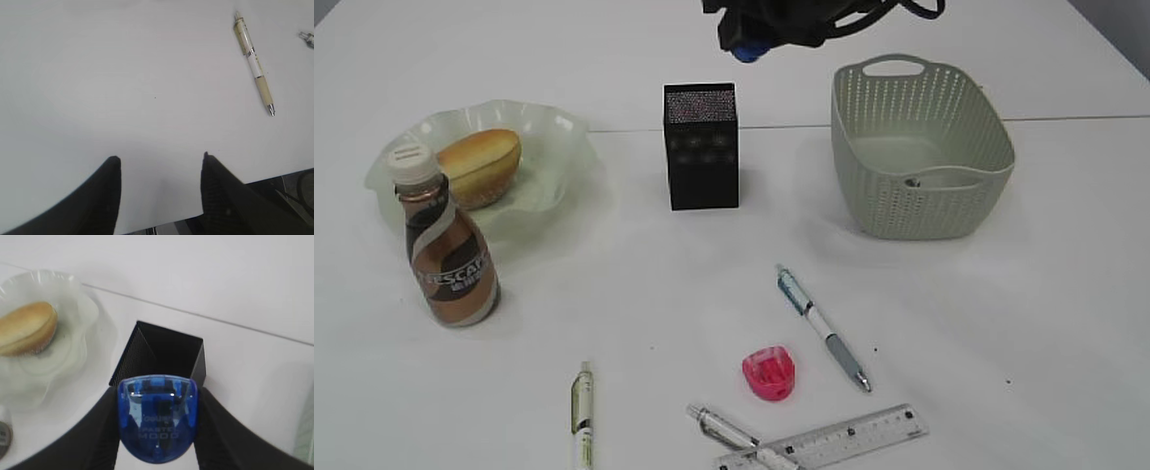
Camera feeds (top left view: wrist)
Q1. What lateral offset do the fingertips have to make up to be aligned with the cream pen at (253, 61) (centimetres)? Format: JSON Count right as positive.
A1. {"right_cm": 12.4}

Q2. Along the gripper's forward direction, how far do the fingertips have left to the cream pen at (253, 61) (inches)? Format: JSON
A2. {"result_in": 8.8}

